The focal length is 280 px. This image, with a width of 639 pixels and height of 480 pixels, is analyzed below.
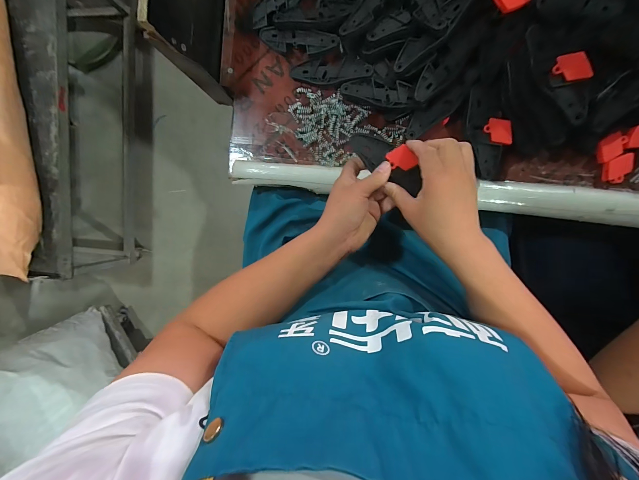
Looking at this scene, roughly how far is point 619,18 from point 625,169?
200 mm

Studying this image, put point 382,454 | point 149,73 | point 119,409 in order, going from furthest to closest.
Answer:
point 149,73
point 119,409
point 382,454

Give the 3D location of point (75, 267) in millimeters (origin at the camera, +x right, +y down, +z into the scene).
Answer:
(-891, 102, 1006)

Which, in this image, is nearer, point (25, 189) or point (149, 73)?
point (25, 189)

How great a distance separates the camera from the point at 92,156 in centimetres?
129.5

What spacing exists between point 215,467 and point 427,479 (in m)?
0.102

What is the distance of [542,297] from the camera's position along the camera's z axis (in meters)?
0.583

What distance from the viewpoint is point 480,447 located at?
5.61 inches

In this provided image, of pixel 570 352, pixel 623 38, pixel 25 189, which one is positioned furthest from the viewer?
pixel 25 189

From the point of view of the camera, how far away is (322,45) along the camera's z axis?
1.361ft

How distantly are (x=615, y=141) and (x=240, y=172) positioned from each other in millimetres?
558

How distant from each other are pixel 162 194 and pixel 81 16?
2.580 ft

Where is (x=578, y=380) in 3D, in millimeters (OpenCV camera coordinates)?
(253, 137, 269)

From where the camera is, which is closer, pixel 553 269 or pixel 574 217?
pixel 574 217

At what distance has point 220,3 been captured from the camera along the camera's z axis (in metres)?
0.447

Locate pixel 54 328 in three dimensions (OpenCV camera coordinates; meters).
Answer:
(-1.014, 0.338, 1.056)

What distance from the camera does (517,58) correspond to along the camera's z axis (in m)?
0.351

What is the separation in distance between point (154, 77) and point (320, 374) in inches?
58.17

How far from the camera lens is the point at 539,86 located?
342mm

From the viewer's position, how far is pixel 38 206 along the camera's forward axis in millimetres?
903

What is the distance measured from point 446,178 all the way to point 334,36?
11.44 inches

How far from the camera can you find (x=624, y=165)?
0.390 metres

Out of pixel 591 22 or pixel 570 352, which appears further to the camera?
pixel 591 22
